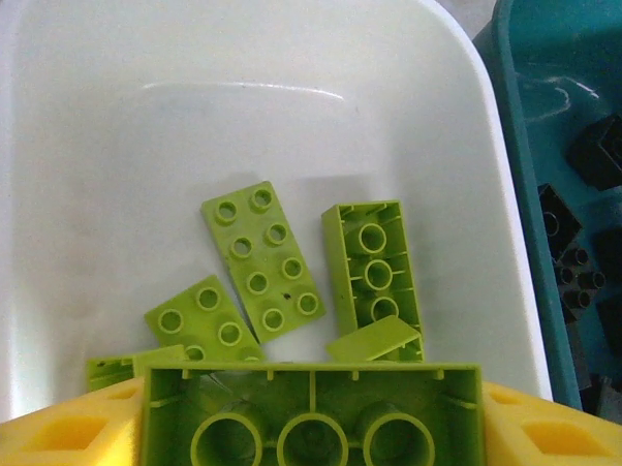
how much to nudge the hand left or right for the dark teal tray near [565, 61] Right 15.3 cm.
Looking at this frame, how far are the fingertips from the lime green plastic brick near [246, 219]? 9.3 cm.
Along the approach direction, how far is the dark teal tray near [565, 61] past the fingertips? 20.1 cm.
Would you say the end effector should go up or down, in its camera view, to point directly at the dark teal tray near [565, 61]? Up.
